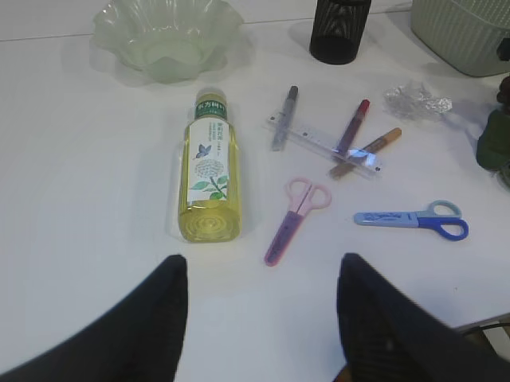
Operator: Can you see if the yellow-green bottle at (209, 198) is left of the fingertips? Return a boolean.
Robot: True
Operator: can u tell if the pink scissors is left or right of gripper
Answer in a sentence.
Robot: In this image, the pink scissors sit on the gripper's right.
Operator: 200 mm forward along the gripper axis — would that still leave it short of the pink scissors? Return a boolean.
Robot: True
Operator: If the gripper moves 100 mm in the direction it points, is it still short of the yellow-green bottle, or not? Return a boolean.
Robot: True
